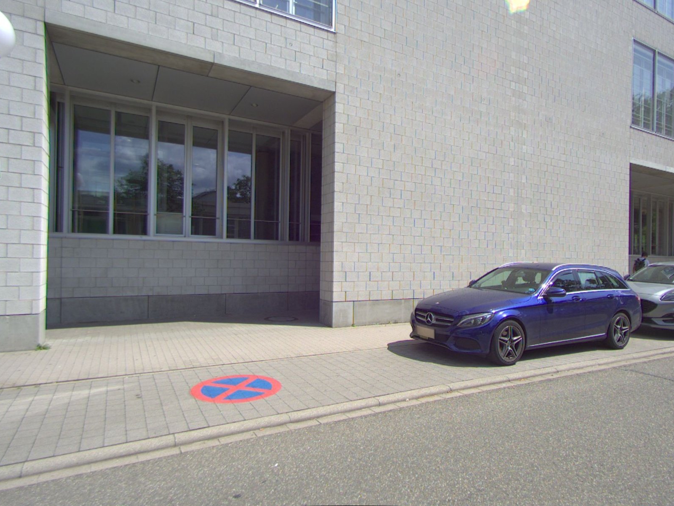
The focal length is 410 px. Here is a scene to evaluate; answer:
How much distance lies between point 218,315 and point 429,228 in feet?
17.2

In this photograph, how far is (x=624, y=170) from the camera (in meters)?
13.8

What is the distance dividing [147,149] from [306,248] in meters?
4.36

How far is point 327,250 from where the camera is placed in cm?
870

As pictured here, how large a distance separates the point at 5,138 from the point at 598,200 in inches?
587

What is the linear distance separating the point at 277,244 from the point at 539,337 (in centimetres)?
671

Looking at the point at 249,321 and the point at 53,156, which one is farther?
the point at 53,156

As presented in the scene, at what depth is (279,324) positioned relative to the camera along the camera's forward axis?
825 cm

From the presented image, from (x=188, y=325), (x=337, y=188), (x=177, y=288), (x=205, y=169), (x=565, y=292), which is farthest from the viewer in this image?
(x=205, y=169)

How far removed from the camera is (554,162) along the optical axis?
1203 cm

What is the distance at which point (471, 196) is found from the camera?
1046 centimetres

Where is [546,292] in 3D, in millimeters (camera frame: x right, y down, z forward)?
(3288, 596, 6360)

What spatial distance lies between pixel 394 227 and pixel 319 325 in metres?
2.75

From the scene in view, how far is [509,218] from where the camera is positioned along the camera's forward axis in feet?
36.7

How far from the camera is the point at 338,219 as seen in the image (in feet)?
28.5

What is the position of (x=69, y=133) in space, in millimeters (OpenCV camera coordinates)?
(-5794, -2480, 9273)

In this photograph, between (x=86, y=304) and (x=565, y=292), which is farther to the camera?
(x=86, y=304)

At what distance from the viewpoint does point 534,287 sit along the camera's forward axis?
6363mm

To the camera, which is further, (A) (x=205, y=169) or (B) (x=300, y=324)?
(A) (x=205, y=169)

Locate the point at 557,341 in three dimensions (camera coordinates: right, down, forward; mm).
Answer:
(3892, 1502, 7140)

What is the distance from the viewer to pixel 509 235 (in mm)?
11148

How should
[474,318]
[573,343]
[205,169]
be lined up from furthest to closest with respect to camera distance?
[205,169] > [573,343] > [474,318]

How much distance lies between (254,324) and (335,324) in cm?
163
